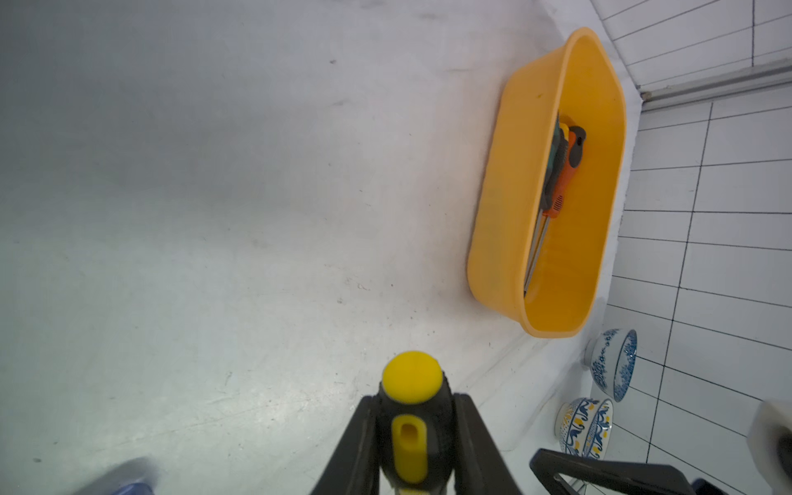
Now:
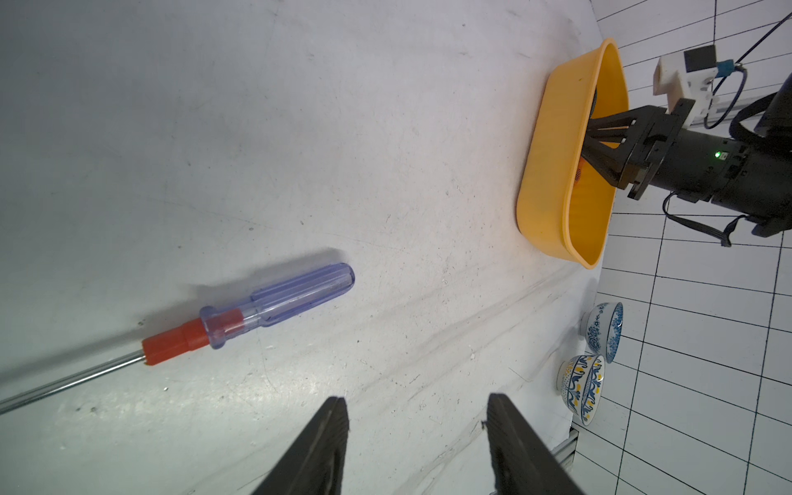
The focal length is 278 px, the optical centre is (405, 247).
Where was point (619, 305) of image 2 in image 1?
[632, 331]
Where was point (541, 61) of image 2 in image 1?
[491, 68]
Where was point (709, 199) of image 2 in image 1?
moved
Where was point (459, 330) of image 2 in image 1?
hidden
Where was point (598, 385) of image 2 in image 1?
[606, 426]
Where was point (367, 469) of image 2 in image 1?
out of view
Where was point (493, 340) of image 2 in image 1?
hidden
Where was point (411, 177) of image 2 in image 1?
[263, 308]
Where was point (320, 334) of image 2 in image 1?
out of view
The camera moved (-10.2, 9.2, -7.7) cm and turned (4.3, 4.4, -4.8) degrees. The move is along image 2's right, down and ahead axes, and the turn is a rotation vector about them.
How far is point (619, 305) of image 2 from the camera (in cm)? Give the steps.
In image 1: (632, 331)
Lens distortion: small
With the camera's turn undone = (632, 331) rotated by (-4.3, -4.4, 4.8) degrees = (596, 366)
Shift in y = 366 - 305 = 61 px
Pixels from centre = 366 - 247 = 119 px
Depth = (focal length · move down - pixels from centre · move ahead) / shift = (278 · 9.2 - 119 · (-7.7)) / 61 = (2557.6 - (-916.3)) / 61 = 3473.9 / 61 = 56.9 cm
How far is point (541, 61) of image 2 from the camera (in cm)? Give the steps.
In image 1: (491, 68)
Lens distortion: small, but non-square pixels can throw off triangulation
Estimated depth ≈ 35.4 cm
